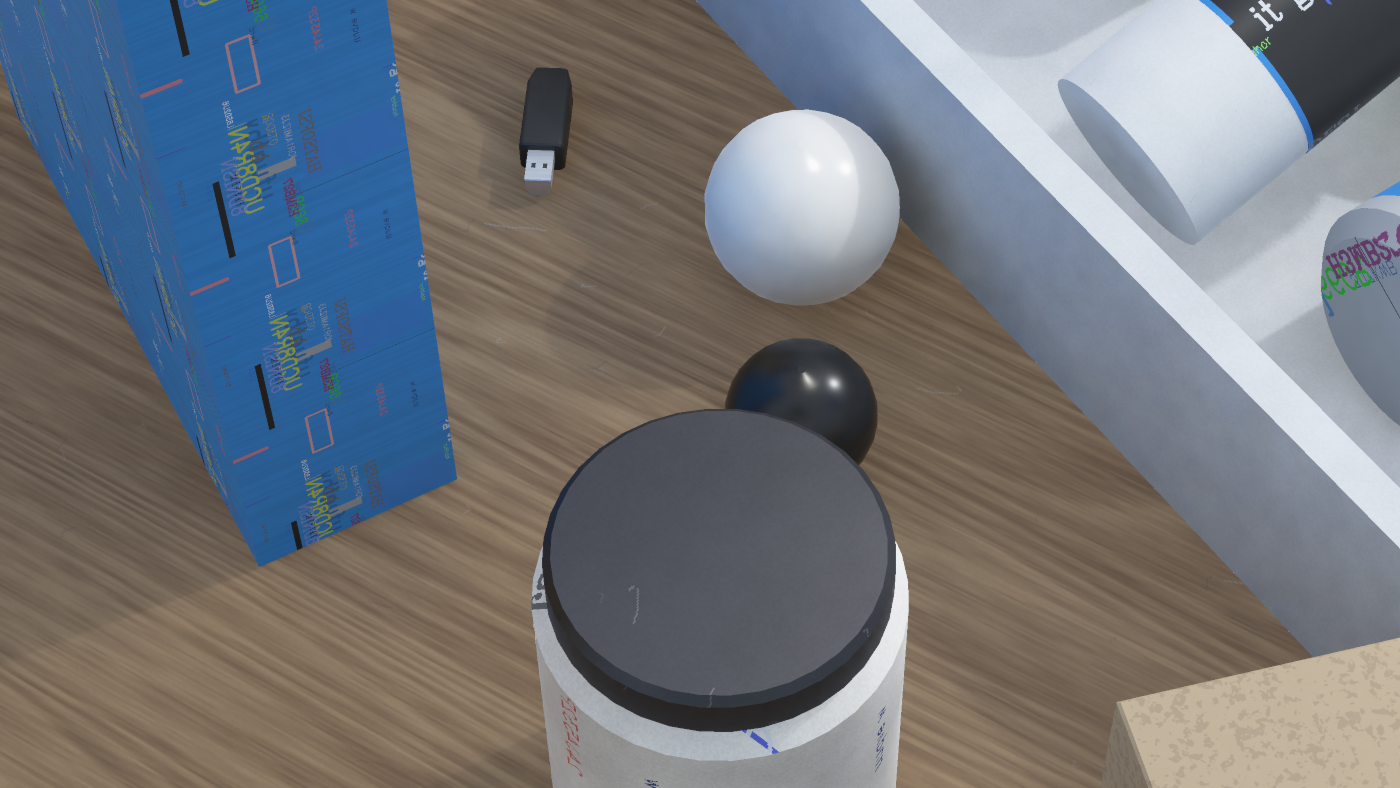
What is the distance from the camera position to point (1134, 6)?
0.96 m

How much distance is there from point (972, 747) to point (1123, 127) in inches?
6.78

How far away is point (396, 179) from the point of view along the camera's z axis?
0.75 m

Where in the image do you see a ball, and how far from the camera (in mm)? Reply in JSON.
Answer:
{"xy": [802, 207], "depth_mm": 856}

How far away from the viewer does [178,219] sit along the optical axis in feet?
2.38

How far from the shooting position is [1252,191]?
845mm

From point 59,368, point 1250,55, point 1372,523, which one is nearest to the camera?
point 1372,523

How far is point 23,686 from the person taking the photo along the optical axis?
0.83 metres

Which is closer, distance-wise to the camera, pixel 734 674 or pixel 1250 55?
pixel 734 674

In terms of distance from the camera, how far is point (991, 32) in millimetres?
957

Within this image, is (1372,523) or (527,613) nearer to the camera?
(1372,523)

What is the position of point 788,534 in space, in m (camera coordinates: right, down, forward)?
(0.020, 0.032, 0.704)

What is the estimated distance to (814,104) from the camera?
931mm

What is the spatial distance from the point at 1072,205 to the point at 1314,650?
13.7 cm

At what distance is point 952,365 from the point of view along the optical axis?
886mm

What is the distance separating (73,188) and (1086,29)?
0.32m

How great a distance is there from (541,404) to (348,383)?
8.8 cm

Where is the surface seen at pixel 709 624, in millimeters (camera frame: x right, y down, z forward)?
(2, 52, 690)

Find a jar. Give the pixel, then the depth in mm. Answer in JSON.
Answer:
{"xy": [721, 612], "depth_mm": 692}
